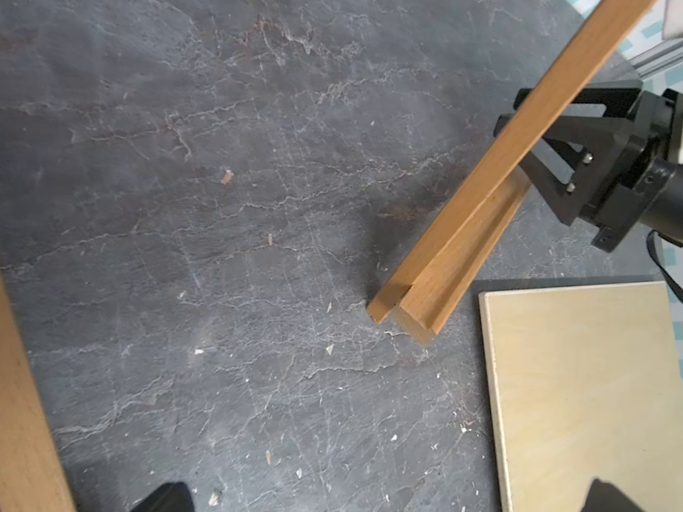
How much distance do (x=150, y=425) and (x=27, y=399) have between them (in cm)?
5.3

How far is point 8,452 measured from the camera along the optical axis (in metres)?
0.15

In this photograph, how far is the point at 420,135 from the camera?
328mm

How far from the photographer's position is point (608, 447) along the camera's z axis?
0.40 m

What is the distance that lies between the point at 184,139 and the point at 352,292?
126 mm

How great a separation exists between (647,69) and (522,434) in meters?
0.71

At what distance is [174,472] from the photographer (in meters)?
0.19

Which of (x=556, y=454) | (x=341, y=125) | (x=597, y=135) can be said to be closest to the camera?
(x=597, y=135)

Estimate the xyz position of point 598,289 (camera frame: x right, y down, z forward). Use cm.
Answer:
(30.2, 3.7, 44.4)

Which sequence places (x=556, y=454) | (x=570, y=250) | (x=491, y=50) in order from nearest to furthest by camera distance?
(x=556, y=454), (x=491, y=50), (x=570, y=250)

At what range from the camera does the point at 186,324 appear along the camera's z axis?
0.687 feet

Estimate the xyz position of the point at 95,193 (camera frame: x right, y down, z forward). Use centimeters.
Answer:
(-11.0, -2.6, 19.9)

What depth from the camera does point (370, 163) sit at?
294mm

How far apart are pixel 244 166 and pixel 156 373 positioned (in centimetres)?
11.3

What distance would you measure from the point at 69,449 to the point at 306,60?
237mm

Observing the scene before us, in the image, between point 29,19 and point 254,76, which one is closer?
point 29,19

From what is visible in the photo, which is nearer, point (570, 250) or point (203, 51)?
point (203, 51)

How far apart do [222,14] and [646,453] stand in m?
0.60

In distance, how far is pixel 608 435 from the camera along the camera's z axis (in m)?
0.41

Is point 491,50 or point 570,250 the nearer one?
point 491,50

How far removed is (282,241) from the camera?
0.804 feet

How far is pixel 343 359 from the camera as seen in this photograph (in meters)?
0.25

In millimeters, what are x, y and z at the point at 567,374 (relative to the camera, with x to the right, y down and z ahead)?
(227, 111, 378)
